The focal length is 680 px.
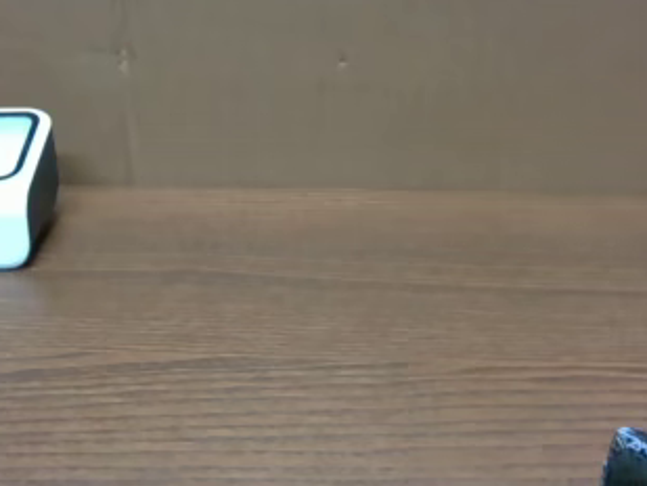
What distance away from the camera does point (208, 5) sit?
56.7cm

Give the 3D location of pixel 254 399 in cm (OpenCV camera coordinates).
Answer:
(-3.9, 8.7, 38.2)

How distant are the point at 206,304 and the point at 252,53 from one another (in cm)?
24.3

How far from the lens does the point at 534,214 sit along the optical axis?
599 millimetres

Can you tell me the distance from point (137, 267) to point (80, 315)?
0.227 feet

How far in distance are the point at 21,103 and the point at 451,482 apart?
0.500 meters

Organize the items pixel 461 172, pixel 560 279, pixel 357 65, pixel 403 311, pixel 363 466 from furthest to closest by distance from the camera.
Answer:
pixel 461 172 > pixel 357 65 > pixel 560 279 > pixel 403 311 > pixel 363 466

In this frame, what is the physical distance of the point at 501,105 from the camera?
1.998 ft

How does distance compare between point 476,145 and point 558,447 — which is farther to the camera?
point 476,145

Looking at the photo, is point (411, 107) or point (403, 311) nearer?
point (403, 311)

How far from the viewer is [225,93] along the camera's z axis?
23.73 inches

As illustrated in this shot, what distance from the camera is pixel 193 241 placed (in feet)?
1.773

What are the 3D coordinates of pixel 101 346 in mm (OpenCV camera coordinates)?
(-139, 65, 417)

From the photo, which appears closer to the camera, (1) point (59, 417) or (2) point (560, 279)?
(1) point (59, 417)

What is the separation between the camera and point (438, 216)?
0.590m

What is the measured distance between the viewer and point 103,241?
1.759ft

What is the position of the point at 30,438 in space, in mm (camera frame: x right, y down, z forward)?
(-153, 102, 347)

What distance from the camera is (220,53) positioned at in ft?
1.921

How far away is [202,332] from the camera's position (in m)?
0.434

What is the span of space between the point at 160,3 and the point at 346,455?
0.411 meters

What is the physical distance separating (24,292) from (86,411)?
14.3 cm

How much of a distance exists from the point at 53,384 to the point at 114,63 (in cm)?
32.0

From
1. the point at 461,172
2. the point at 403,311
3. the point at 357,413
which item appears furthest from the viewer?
the point at 461,172
